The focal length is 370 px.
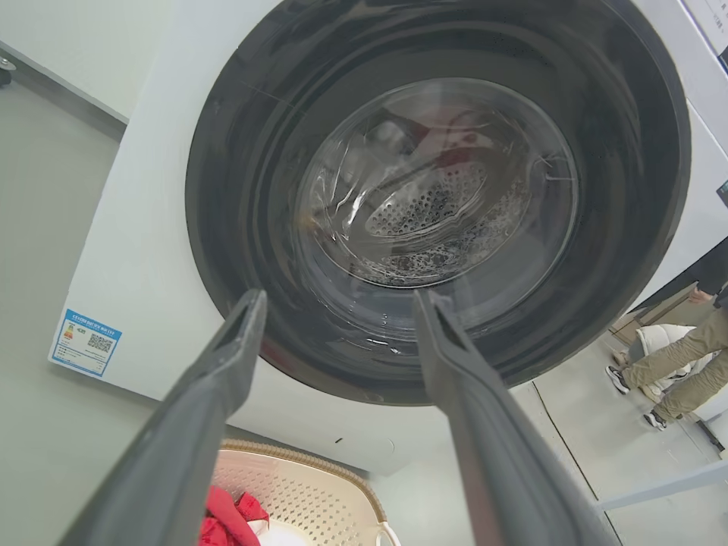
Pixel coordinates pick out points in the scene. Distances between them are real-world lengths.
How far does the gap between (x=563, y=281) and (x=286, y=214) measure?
31.7 cm

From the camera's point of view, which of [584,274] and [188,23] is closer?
[188,23]

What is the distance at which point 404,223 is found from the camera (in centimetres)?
43.8

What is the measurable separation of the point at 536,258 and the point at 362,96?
10.48 inches

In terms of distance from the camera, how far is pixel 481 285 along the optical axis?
47.2 centimetres

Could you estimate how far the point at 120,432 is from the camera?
1.526 feet

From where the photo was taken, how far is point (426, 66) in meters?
0.302

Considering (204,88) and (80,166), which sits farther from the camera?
(80,166)

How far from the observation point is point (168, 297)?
0.415 meters

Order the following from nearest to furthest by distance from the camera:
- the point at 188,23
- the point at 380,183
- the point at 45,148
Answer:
the point at 188,23, the point at 380,183, the point at 45,148

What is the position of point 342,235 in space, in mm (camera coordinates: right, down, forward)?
(-25, -43, 434)

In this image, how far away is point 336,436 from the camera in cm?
58.9

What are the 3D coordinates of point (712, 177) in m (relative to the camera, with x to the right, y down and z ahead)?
(0.333, -0.092, 0.370)

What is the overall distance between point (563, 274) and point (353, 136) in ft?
0.911

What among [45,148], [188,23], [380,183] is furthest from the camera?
[45,148]

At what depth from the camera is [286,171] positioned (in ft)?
1.149

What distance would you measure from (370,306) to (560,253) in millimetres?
221

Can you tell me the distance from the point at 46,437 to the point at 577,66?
2.174ft

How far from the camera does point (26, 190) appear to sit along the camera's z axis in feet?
2.043

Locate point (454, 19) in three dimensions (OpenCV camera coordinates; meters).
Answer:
(0.065, -0.182, 0.276)

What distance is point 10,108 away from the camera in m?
0.734

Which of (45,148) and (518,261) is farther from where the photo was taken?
(45,148)

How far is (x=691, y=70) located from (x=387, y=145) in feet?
0.843
